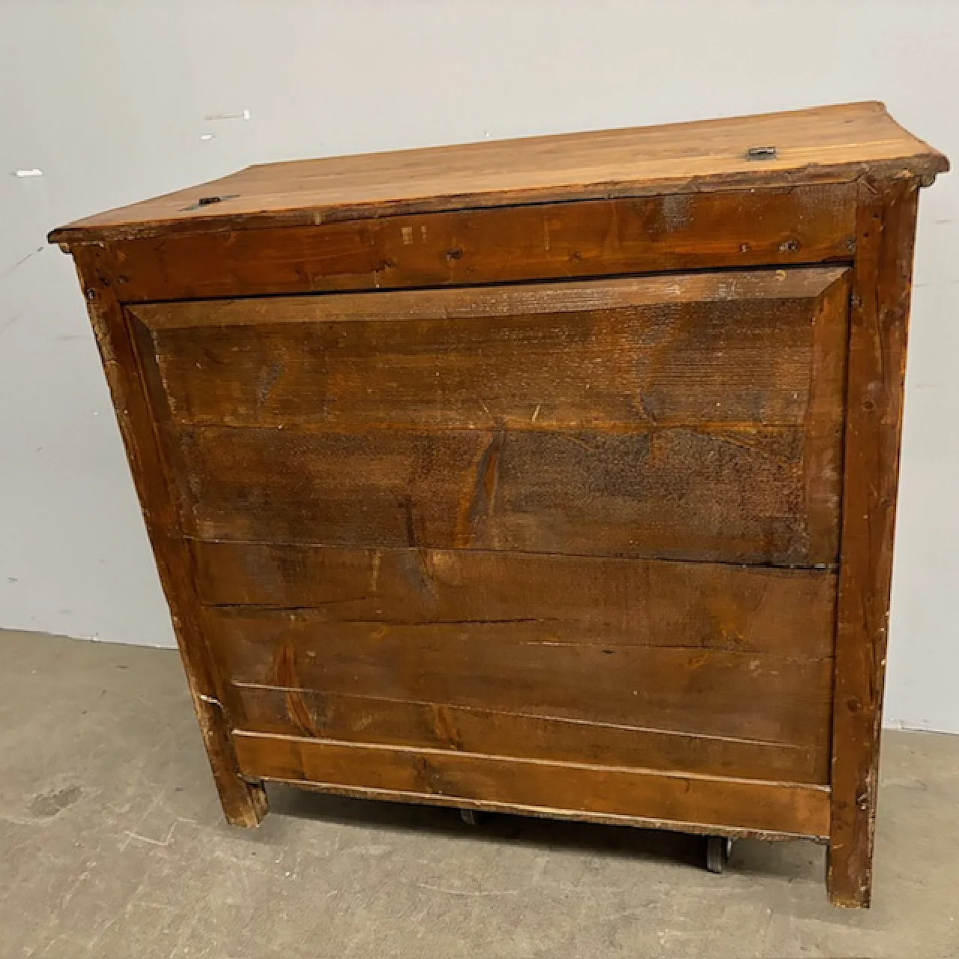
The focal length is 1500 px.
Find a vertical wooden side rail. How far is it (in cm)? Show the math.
Position in the image: (869, 521)
Opposite edges: (846, 901), (886, 182)
Span in pixels = sqrt((886 - 846)**2 + (901 - 182)**2) = 720 px
Physical span ~ 95.6 cm
Distance = focal length * physical span / span in pixels = 1500 * 95.6 / 720 = 199.2 cm
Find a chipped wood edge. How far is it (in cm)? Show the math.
Position in the image: (503, 199)
Opposite edges: (54, 233), (947, 166)
Span in pixels = sqrt((947 - 54)**2 + (233 - 166)**2) = 896 px
Physical span ~ 115.5 cm
Distance = focal length * physical span / span in pixels = 1500 * 115.5 / 896 = 193.4 cm
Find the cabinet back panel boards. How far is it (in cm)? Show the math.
Position in the image: (534, 466)
Opposite edges: (118, 406), (890, 520)
Span in pixels = sqrt((890 - 118)**2 + (520 - 406)**2) = 780 px
Physical span ~ 110.0 cm
Distance = focal length * physical span / span in pixels = 1500 * 110.0 / 780 = 211.5 cm
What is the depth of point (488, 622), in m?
2.206
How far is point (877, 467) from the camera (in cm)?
196.6
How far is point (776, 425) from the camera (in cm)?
197.9
